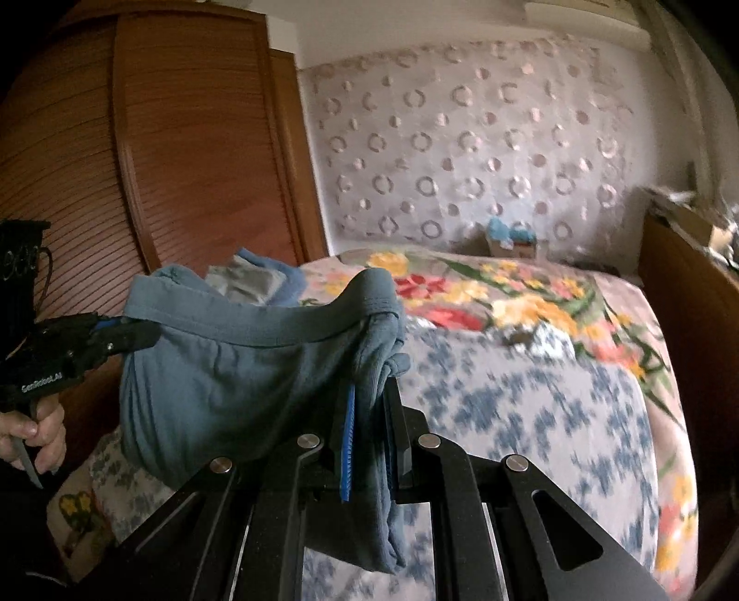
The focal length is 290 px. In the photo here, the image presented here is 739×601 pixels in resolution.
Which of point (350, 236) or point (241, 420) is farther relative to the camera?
point (350, 236)

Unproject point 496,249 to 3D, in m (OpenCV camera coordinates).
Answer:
(0.787, -0.460, 1.581)

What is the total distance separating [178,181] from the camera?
73.3 centimetres

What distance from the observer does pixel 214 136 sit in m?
0.793

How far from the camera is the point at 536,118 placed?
1182 millimetres

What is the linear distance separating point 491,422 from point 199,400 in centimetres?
30.7

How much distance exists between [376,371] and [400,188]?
1.991 meters

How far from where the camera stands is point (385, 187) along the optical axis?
1885mm

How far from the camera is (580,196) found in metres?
1.313

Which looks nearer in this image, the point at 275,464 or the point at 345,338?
the point at 275,464

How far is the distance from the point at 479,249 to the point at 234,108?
1.673 metres

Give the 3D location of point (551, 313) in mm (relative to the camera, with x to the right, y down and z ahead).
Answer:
(655, -47, 880)

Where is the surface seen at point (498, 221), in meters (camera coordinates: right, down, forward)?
(0.868, -0.682, 1.673)

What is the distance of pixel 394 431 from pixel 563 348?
0.747 m

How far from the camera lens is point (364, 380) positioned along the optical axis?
0.118 meters

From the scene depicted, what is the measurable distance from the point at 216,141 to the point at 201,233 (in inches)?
14.05

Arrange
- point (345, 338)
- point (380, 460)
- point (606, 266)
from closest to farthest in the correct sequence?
point (380, 460) → point (345, 338) → point (606, 266)

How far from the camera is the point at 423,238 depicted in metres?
1.979

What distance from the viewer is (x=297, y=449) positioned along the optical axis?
0.254 ft

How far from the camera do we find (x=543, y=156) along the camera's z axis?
130.9 cm

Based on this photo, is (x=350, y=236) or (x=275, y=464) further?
(x=350, y=236)

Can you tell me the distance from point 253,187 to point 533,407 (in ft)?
3.756

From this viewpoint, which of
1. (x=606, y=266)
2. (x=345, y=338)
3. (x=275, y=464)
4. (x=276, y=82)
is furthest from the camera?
(x=606, y=266)
